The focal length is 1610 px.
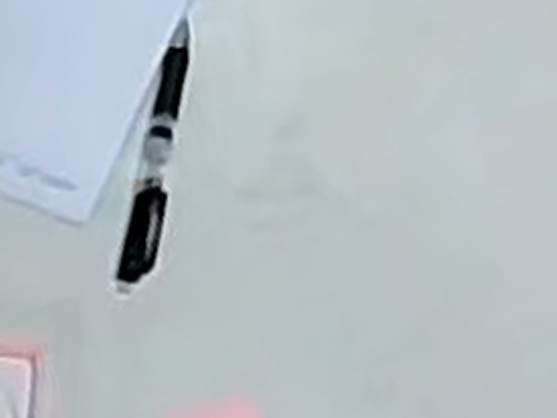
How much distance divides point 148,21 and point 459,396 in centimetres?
23.7

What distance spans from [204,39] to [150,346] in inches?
6.37

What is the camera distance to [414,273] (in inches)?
29.55

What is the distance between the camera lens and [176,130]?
76.8cm

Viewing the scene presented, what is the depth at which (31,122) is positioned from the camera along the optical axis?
0.76 metres

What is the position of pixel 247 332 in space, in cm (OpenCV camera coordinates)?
(-1.4, 5.6, 72.8)

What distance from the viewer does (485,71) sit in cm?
79.4

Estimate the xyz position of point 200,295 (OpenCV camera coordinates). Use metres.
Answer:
(-0.035, 0.040, 0.733)

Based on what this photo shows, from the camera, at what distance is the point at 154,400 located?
70.7 centimetres

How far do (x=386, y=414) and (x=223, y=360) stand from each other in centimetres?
7.6

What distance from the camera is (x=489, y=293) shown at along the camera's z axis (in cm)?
74.9

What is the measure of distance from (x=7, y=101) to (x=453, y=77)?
0.21 metres

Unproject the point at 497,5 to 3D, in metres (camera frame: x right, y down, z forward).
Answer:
(0.106, -0.100, 0.811)

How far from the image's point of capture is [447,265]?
2.470ft

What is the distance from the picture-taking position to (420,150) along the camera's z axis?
0.78m

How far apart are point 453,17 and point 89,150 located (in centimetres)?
19.1

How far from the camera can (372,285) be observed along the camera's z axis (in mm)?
745

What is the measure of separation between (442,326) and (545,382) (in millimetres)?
51
